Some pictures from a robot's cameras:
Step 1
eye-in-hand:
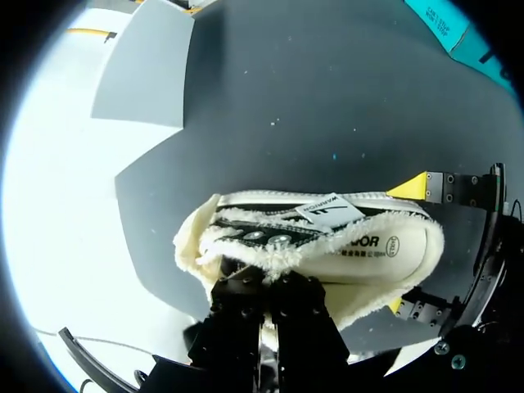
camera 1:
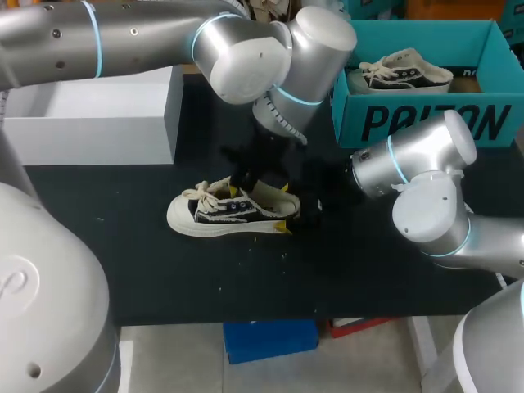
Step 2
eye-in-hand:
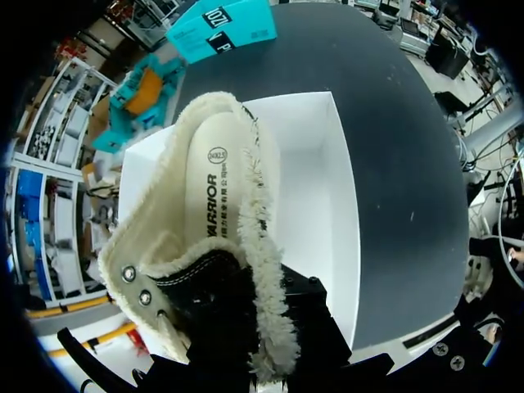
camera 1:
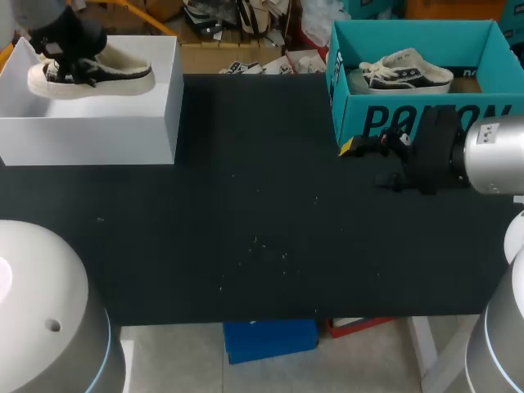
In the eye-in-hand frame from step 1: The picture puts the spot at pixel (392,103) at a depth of 11 centimeters.
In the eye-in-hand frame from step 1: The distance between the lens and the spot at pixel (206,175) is 20 centimeters.
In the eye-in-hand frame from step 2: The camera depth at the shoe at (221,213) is 12 centimeters.
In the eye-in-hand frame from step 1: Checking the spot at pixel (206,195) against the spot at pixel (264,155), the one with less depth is the spot at pixel (264,155).
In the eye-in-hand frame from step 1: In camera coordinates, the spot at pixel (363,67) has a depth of 11 centimeters.
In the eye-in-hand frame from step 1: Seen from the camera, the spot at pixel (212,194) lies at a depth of 20 centimeters.
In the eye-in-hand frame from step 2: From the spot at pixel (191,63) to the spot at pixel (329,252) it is 64 centimeters.
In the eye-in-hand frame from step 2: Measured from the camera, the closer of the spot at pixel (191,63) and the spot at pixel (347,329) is the spot at pixel (347,329).
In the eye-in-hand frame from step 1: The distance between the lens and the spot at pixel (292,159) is 16 centimeters.
